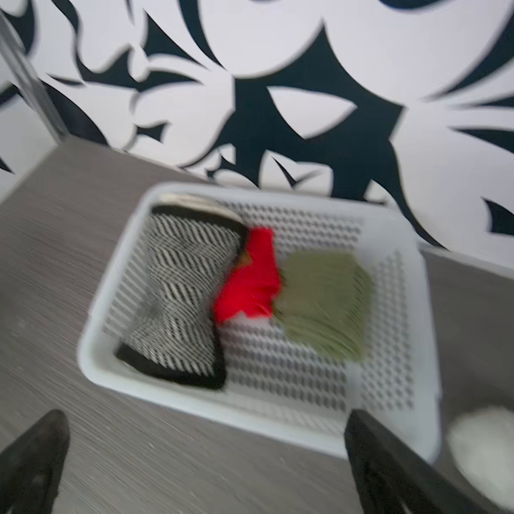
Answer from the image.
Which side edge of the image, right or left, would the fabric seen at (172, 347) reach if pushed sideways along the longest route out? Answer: Right.
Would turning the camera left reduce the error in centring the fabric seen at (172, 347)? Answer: Yes.
